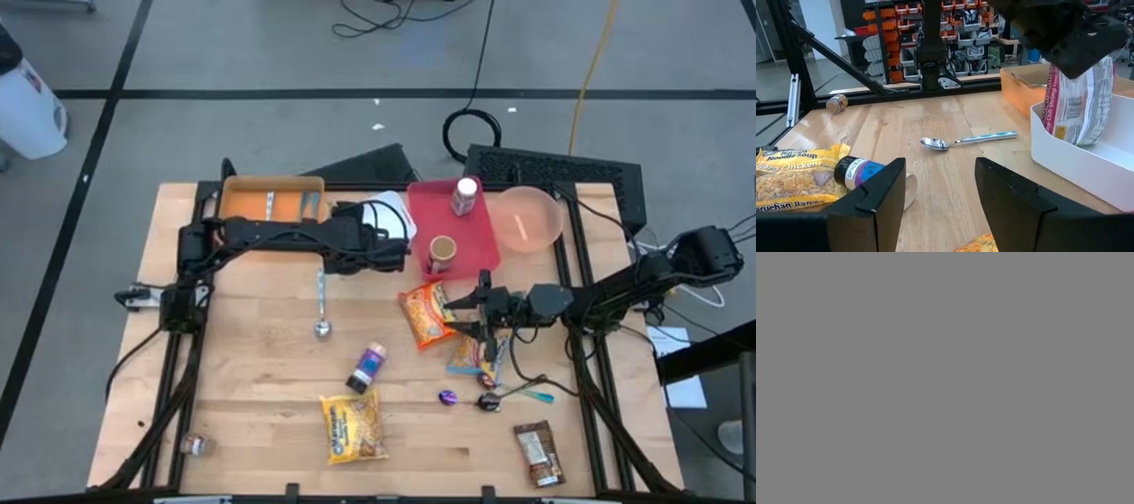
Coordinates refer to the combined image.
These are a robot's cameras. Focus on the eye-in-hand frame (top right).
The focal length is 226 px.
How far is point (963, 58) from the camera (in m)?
2.164
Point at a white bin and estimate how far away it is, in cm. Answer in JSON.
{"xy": [1085, 161], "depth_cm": 26.4}
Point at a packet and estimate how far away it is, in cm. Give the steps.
Location: (1078, 99)
Edges: (1046, 93), (1111, 103)
Size in pixels = √((1111 − 1046)² + (103 − 93)²) = 66 px
Real size ≈ 9.5 cm
Distance = focal length × real size ÷ size in pixels = 226 × 9.5 ÷ 66 = 32.5 cm
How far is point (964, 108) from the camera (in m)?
0.557
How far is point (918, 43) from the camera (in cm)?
59.8
